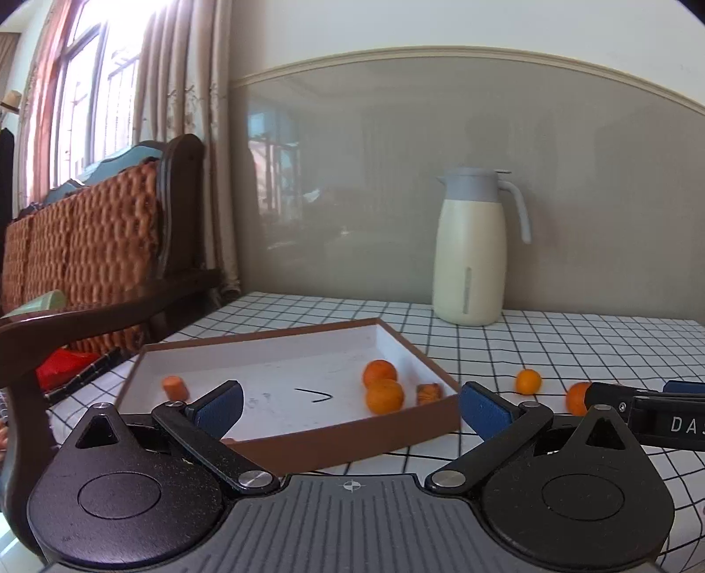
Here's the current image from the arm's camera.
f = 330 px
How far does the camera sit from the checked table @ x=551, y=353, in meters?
0.437 m

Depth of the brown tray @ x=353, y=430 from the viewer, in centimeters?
25.0 cm

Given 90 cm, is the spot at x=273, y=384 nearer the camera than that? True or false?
true

